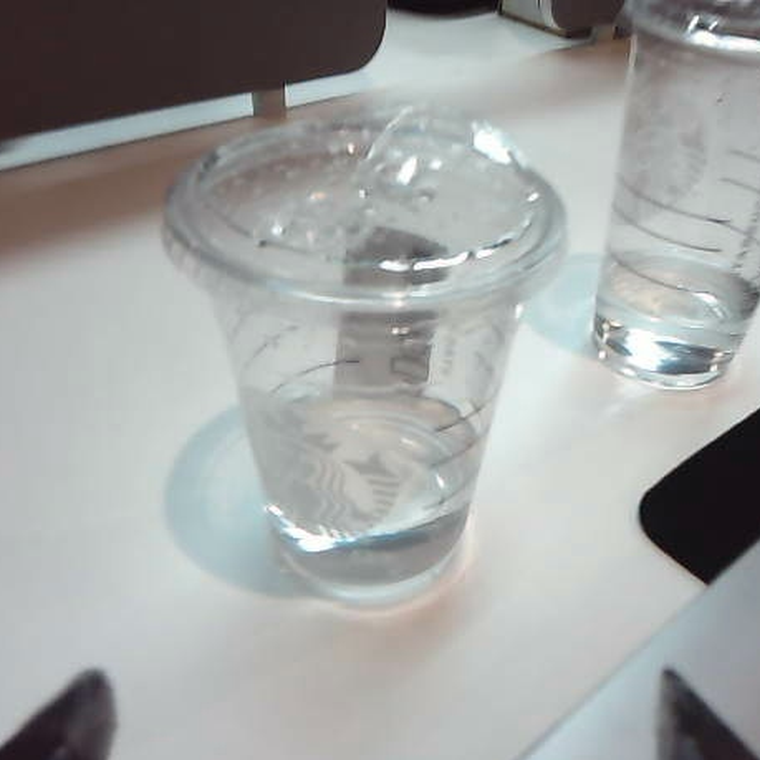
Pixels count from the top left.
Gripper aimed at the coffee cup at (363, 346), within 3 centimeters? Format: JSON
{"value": true}
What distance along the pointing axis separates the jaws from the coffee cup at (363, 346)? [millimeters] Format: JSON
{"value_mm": 88}
